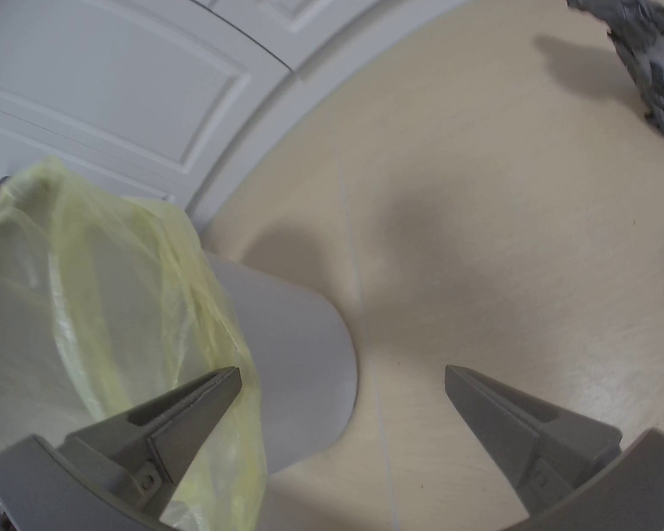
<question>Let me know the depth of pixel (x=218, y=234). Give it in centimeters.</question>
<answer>57.7 cm</answer>
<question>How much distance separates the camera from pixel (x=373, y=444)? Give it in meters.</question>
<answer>0.154 m</answer>
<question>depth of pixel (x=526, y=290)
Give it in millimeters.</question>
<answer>112 mm</answer>
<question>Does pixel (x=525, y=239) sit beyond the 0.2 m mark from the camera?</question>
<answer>no</answer>
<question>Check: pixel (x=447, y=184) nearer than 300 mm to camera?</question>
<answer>yes</answer>
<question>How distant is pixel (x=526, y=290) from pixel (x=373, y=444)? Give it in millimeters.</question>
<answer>163 mm</answer>
